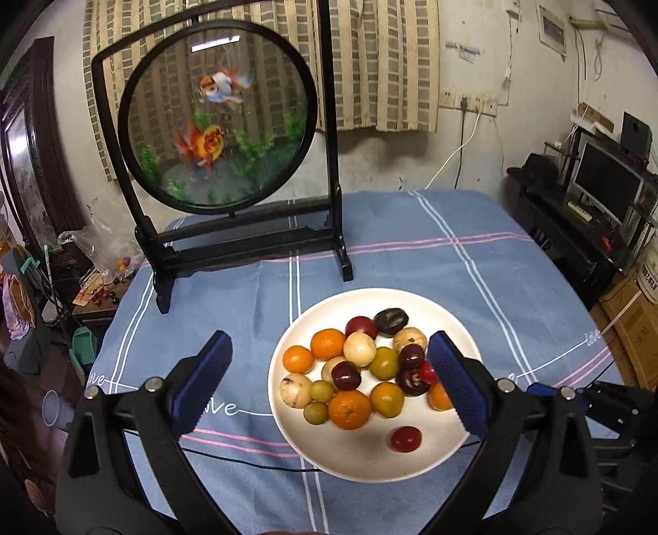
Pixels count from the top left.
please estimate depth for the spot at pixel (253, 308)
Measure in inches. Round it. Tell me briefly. Around 15 inches.
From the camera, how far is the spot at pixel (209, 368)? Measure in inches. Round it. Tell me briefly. Roughly 3 inches.
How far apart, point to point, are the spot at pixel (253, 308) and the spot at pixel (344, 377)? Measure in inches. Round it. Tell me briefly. Best guess: 8 inches.
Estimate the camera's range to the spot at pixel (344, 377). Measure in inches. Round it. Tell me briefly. Estimated at 9 inches.
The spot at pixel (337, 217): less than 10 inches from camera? no
